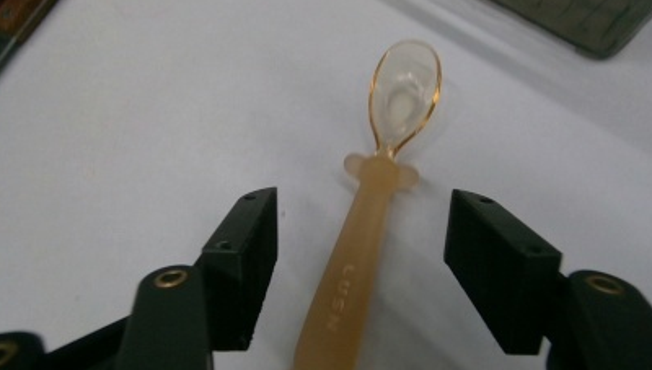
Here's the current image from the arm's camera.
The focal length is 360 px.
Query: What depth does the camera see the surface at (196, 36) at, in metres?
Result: 0.171 metres
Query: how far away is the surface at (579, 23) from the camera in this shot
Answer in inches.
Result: 5.7 inches
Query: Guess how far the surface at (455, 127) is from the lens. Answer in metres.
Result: 0.140 metres
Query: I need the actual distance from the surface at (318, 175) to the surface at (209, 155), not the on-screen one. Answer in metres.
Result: 0.046 metres
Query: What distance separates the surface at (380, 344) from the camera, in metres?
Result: 0.113 metres
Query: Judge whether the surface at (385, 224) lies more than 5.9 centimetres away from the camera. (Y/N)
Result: Y
